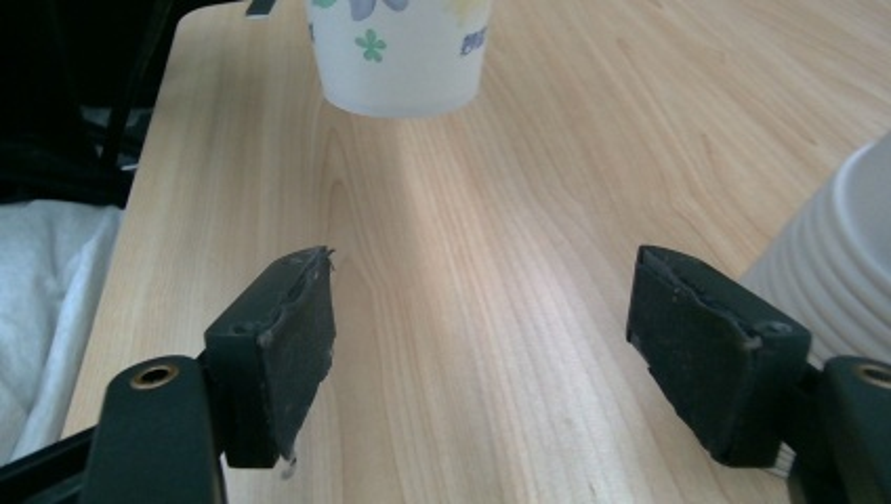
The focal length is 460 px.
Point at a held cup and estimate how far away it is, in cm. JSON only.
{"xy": [400, 53], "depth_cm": 12.4}
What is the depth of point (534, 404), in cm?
18.8
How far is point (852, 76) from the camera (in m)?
0.31
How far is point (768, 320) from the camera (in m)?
0.07
